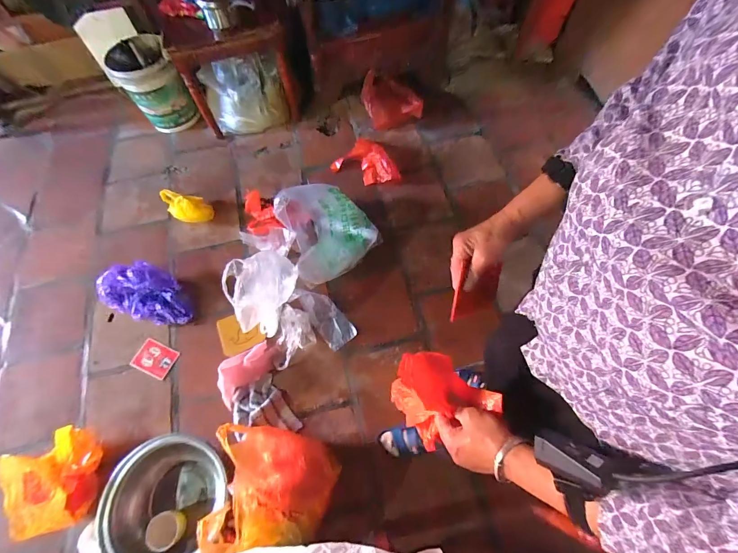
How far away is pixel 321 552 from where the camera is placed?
2.053 feet

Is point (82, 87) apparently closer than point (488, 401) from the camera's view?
No

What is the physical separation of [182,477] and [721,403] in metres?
1.304

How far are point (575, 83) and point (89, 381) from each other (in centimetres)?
281.2

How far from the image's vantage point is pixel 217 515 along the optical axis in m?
0.914

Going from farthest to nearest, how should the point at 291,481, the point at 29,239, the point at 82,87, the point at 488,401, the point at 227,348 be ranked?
the point at 82,87, the point at 29,239, the point at 227,348, the point at 291,481, the point at 488,401

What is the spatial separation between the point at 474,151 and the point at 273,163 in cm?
101.0

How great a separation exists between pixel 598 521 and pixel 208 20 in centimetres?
175.2

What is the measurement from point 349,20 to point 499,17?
4.783 ft

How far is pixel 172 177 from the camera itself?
5.139ft

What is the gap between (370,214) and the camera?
1618 millimetres

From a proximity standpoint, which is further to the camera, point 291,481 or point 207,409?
point 207,409

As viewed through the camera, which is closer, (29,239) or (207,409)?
(207,409)

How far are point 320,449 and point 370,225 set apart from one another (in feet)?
2.743

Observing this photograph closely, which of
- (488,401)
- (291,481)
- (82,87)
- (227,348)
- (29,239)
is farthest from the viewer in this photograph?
(82,87)

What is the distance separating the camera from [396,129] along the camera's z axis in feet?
5.734

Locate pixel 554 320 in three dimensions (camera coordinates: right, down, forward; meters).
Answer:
(0.183, 0.044, 0.332)

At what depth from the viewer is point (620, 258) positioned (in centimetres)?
21.1

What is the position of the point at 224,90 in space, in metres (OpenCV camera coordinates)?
(-0.649, -0.833, 1.512)

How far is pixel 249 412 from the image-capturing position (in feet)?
3.632

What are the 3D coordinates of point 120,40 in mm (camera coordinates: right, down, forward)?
(-1121, -1067, 1522)

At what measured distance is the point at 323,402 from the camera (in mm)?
1184

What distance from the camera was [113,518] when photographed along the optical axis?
3.177 feet
